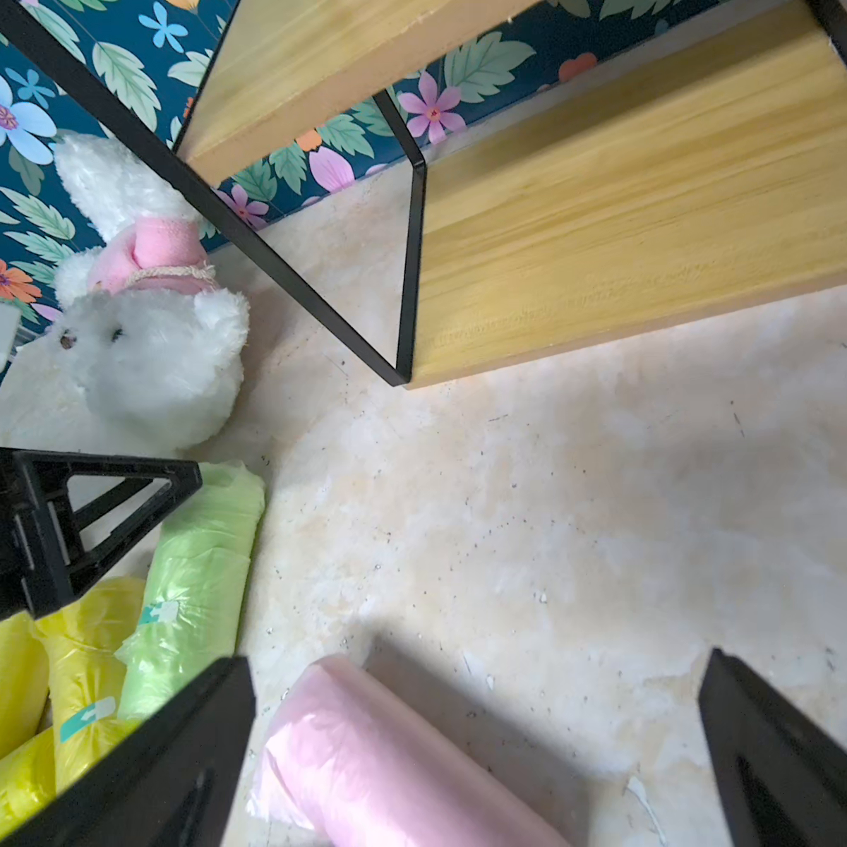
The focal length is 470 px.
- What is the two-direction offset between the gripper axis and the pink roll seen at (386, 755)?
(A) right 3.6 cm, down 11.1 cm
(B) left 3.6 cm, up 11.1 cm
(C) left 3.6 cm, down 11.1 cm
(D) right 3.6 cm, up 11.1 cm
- (C)
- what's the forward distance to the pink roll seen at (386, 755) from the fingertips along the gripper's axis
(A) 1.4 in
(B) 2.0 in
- (B)
